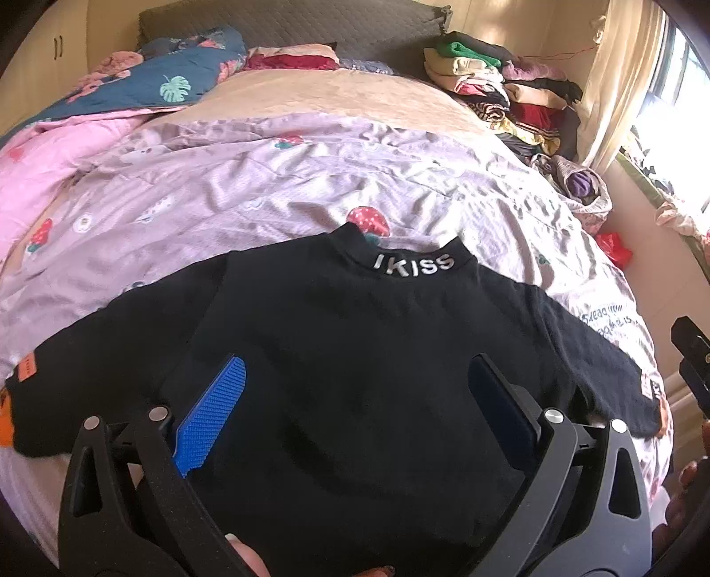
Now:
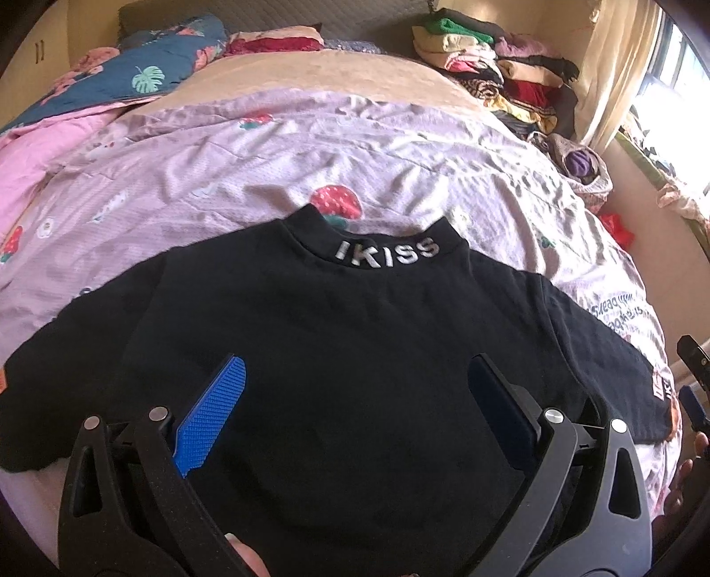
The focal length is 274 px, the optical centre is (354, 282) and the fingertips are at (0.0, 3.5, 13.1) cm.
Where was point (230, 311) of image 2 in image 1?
[290, 306]
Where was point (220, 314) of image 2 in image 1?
[281, 308]
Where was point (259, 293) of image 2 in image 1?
[314, 292]
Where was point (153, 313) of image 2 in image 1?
[218, 306]
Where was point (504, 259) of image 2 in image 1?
[506, 273]
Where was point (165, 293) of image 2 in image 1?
[228, 289]
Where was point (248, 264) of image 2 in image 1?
[303, 269]
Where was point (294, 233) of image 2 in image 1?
[340, 245]
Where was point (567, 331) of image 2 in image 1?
[559, 333]
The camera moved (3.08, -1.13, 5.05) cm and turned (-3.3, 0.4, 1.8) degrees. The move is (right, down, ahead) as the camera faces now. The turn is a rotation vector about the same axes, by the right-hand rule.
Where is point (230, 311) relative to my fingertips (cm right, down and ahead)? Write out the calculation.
Match in image 1: (290, 306)
Lens distortion: too large to triangulate
Estimated depth: about 17.5 cm
Right of the camera: about -8.6 cm
Down from the camera: about 2.0 cm
Offset = (right, down, depth) - fingertips = (-8.6, 2.0, 17.5) - (0.0, 3.5, 13.1) = (-8.6, -1.5, 4.4) cm
Between the fingers? no
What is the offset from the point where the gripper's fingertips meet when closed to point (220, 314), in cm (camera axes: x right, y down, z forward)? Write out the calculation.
Match in image 1: (281, 308)
Lens distortion: too large to triangulate
Estimated depth: about 17.2 cm
Right of the camera: about -9.2 cm
Down from the camera: about 2.2 cm
Offset = (right, down, depth) - fingertips = (-9.2, 2.2, 17.2) - (0.0, 3.5, 13.1) = (-9.2, -1.3, 4.1) cm
Between the fingers? no
